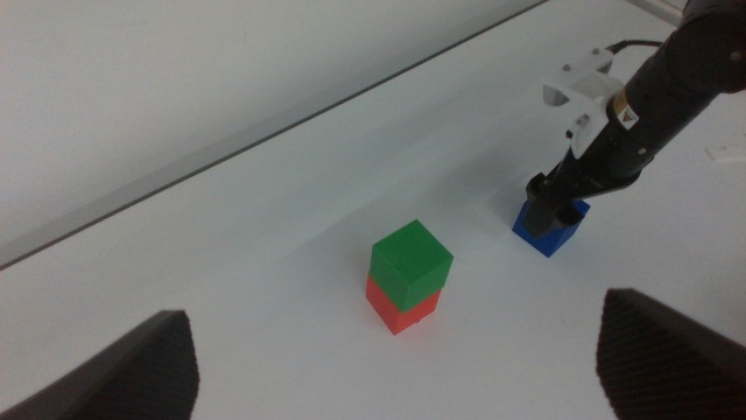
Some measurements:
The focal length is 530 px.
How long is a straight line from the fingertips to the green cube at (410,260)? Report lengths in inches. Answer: Estimated at 12.7 in.
